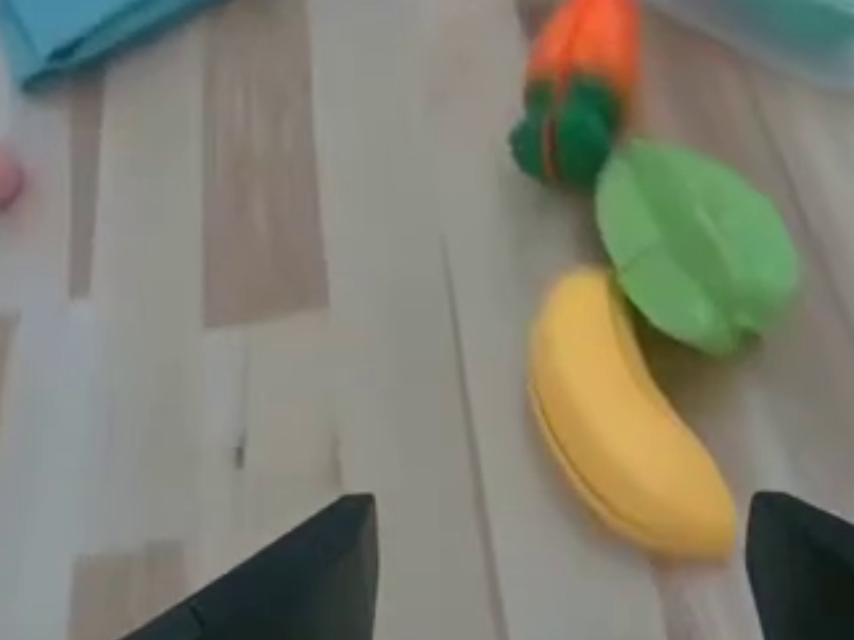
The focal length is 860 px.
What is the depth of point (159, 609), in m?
0.260
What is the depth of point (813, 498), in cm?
24.7
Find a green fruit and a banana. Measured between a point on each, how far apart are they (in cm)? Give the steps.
Green fruit: pixel (696, 236), depth ≈ 24.9 cm
Banana: pixel (625, 448), depth ≈ 23.1 cm
Gap across the image ≈ 6.4 cm
Depth gap = 24.9 - 23.1 = 1.8 cm
Straight-line distance = √(gap across the image² + depth gap²) = √(6.4² + 1.8²) = 6.6 cm
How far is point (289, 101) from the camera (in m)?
0.345
